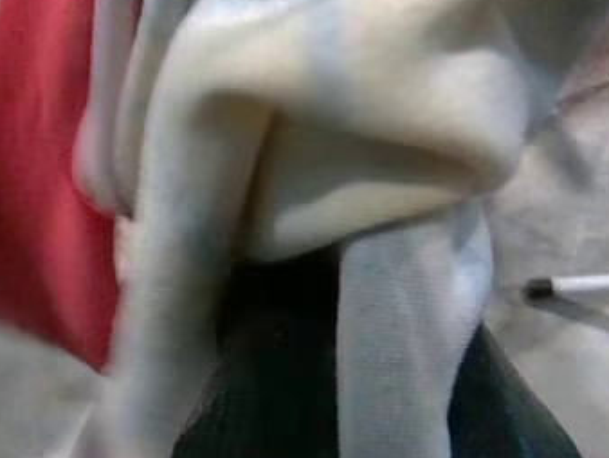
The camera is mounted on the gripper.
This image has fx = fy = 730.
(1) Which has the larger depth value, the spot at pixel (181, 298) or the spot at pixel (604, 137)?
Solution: the spot at pixel (604, 137)
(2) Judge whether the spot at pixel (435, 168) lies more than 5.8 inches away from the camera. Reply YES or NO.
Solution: NO
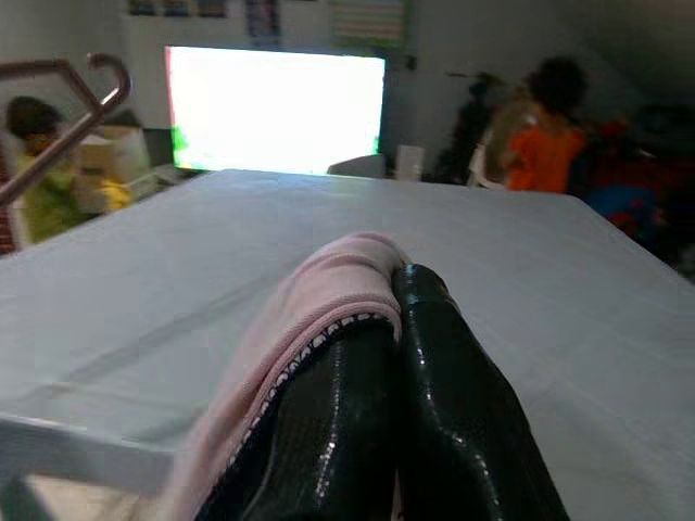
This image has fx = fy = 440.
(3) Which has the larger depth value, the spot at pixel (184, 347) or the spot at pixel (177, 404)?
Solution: the spot at pixel (184, 347)
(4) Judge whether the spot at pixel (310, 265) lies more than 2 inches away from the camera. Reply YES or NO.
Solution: YES
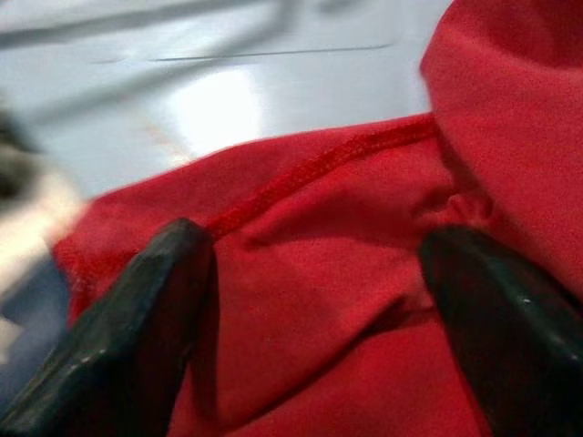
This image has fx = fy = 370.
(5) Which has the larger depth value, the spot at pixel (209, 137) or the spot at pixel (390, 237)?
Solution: the spot at pixel (209, 137)
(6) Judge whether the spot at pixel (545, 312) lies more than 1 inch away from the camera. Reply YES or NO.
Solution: YES
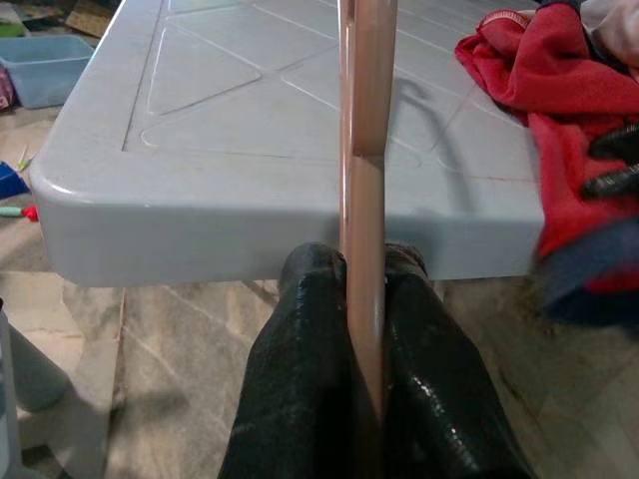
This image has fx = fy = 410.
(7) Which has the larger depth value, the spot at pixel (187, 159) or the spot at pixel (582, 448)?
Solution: the spot at pixel (582, 448)
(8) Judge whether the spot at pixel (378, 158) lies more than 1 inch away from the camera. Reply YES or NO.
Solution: YES
